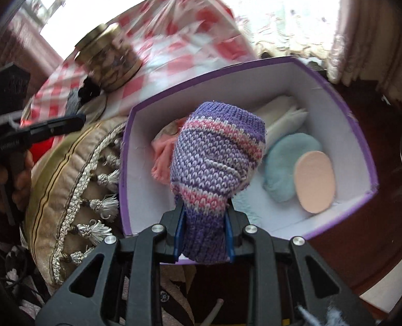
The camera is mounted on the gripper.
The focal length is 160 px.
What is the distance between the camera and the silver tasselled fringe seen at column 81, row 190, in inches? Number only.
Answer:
6.3
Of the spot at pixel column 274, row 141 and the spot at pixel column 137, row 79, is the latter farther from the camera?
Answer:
Yep.
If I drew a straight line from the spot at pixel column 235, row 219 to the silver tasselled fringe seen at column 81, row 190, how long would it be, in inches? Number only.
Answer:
7.4
